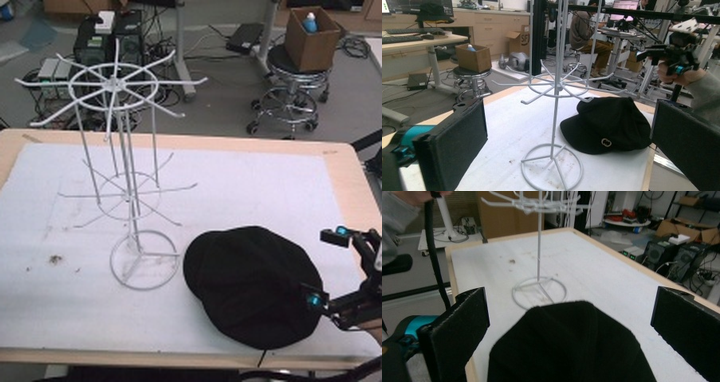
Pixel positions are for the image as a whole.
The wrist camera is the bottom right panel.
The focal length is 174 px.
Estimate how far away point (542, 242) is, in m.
0.69
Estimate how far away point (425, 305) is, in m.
1.30
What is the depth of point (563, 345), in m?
0.20
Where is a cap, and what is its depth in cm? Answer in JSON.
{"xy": [569, 344], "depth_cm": 19.4}
